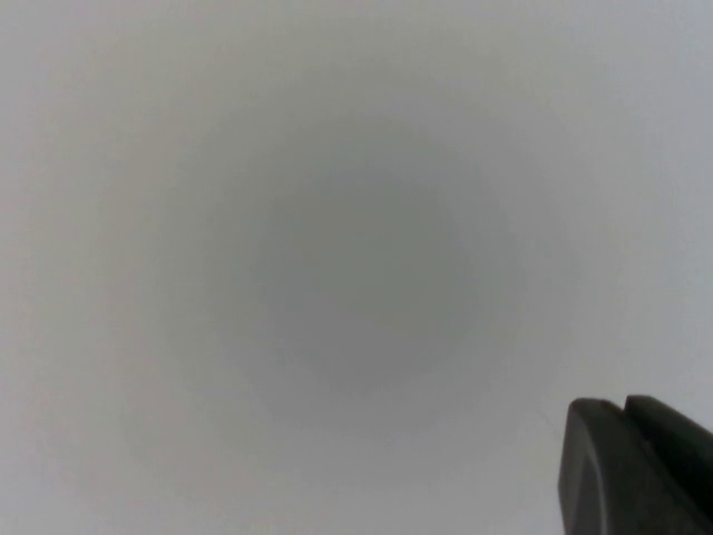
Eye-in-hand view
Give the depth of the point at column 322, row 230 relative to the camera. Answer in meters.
About 0.392 meters from the camera.
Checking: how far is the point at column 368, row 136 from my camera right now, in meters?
The depth is 0.387 meters.
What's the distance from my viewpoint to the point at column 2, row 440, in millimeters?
Its depth is about 392 millimeters.
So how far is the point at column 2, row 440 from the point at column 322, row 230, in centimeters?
It comes to 22.0 centimeters.
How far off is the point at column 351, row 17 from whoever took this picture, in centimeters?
The camera is 37.7 centimeters from the point at column 351, row 17.
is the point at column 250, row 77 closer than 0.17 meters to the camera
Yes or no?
No
